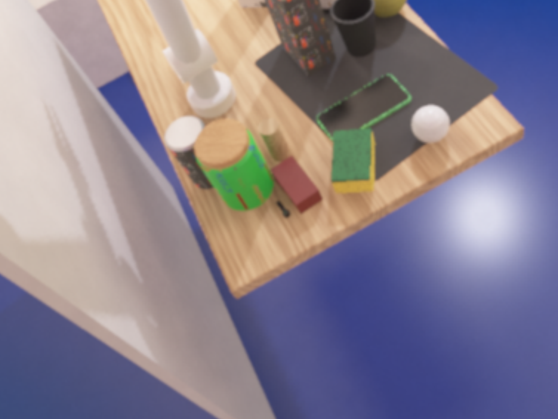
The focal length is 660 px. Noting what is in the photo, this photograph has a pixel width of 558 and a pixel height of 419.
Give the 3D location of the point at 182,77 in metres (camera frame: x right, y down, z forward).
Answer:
(-0.157, -0.217, 1.073)

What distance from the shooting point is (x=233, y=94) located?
1.164 m

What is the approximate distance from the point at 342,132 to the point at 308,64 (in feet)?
0.576

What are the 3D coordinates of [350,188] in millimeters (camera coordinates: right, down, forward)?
(109, -32, 1008)

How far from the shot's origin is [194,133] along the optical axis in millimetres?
1001

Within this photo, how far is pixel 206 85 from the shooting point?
3.680ft

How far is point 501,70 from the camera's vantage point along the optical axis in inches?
86.61

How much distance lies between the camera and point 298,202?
100.1 centimetres

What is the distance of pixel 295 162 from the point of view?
3.408 ft

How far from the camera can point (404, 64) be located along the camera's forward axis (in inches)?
43.92

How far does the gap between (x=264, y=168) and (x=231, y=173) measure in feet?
0.238

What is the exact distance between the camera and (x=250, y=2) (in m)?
1.274

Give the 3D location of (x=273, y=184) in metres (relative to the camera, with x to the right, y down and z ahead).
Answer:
(-0.009, -0.041, 1.055)

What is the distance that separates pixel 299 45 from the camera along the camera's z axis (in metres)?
1.093
